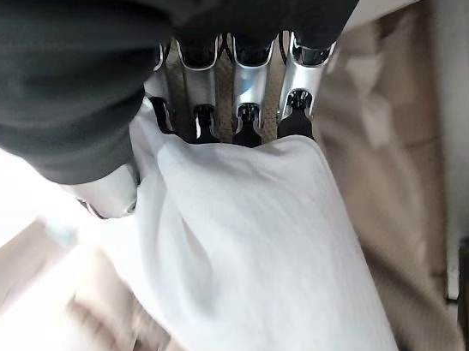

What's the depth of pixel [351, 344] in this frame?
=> Maybe 0.086 m.
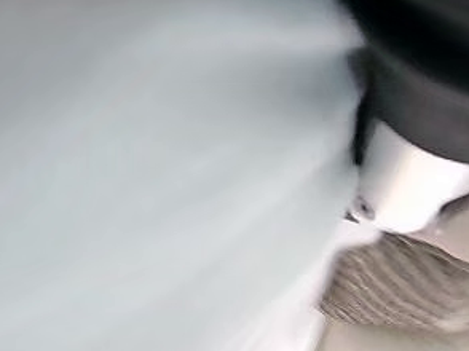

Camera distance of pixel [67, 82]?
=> Approximately 0.080 m.
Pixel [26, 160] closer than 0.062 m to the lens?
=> no
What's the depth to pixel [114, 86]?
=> It's about 0.085 m away.
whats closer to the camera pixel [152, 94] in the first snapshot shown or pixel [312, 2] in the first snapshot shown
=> The nearer one is pixel [312, 2] in the first snapshot shown.
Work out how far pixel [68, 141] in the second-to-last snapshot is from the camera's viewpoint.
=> About 0.066 m.
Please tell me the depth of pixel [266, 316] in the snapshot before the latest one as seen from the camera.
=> It's about 0.083 m away.
